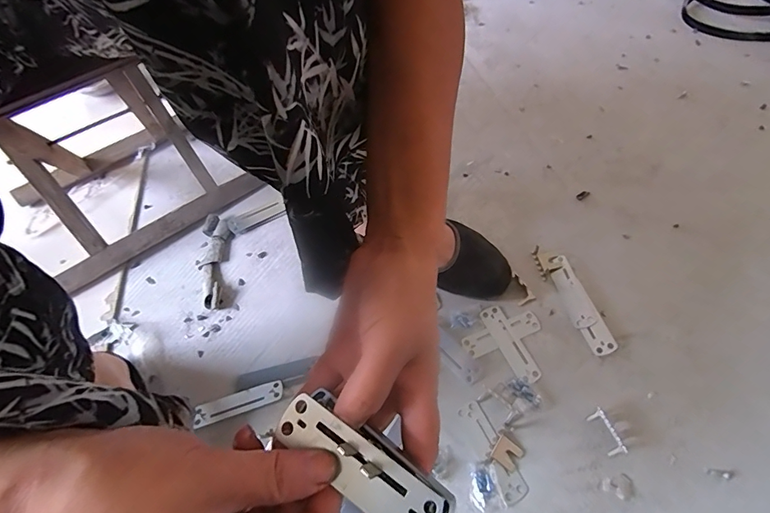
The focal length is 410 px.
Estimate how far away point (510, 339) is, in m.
0.476
